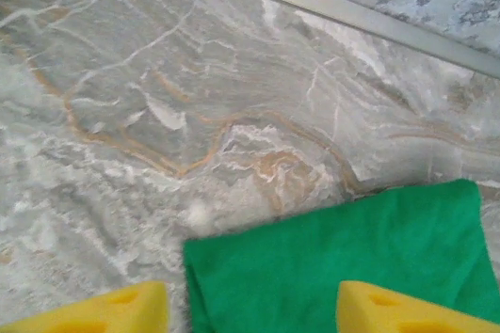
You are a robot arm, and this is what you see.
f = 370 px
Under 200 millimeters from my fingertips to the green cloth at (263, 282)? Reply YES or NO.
YES
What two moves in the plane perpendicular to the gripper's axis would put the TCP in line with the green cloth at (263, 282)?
right: 7 millimeters, down: 99 millimeters
